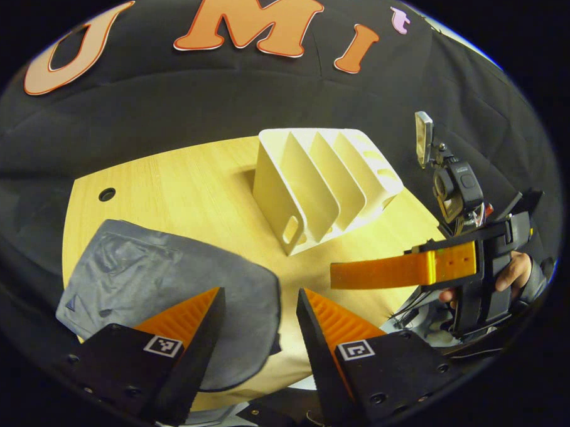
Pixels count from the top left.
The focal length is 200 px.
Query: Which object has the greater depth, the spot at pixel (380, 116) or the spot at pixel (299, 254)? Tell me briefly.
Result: The spot at pixel (380, 116) is farther.
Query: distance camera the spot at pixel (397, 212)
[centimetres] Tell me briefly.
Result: The camera is 60.8 cm from the spot at pixel (397, 212).
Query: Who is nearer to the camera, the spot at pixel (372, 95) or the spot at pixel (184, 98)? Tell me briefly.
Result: The spot at pixel (184, 98).
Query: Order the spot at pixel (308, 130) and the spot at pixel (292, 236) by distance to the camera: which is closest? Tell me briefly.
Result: I'd say the spot at pixel (292, 236).
